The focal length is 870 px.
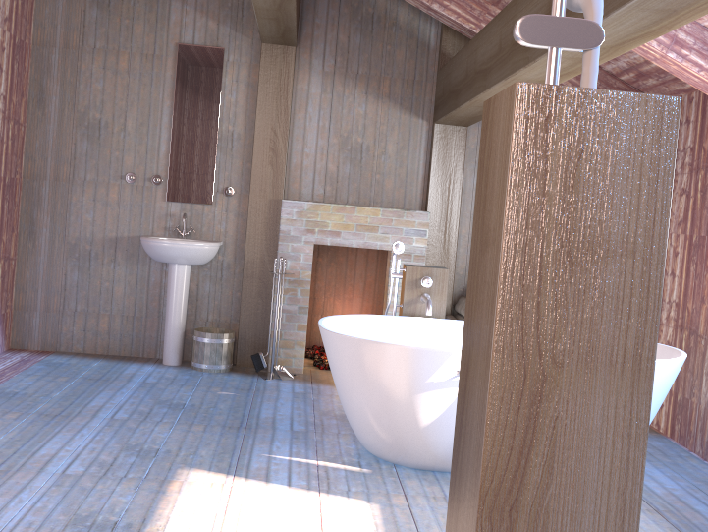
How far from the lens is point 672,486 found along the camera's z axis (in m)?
4.46

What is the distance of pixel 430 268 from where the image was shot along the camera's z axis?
532cm

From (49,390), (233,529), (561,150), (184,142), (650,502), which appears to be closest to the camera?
(561,150)

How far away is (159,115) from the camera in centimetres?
662

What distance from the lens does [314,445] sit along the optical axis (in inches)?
183

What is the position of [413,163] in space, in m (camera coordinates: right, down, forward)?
(0.47, -0.80, 6.77)

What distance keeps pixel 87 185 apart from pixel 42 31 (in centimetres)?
119

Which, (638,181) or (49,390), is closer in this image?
(638,181)

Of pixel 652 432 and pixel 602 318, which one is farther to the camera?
pixel 652 432

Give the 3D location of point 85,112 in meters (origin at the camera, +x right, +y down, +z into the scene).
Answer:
(-2.03, -1.16, 6.59)

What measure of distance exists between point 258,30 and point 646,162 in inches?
203

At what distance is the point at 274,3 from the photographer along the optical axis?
5.20m

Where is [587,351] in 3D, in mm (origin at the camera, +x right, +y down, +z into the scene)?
(359, 131, 1337)

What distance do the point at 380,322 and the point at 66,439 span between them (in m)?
1.86

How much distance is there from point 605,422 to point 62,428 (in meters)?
3.82

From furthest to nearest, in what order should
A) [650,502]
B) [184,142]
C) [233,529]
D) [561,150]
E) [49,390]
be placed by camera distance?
[184,142] → [49,390] → [650,502] → [233,529] → [561,150]

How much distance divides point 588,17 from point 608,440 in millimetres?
766

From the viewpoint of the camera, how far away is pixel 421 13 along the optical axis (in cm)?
669

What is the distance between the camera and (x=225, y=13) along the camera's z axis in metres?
6.60

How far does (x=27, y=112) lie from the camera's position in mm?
6562

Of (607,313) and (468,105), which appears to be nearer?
(607,313)

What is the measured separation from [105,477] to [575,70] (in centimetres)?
277

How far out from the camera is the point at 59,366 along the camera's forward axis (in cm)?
615
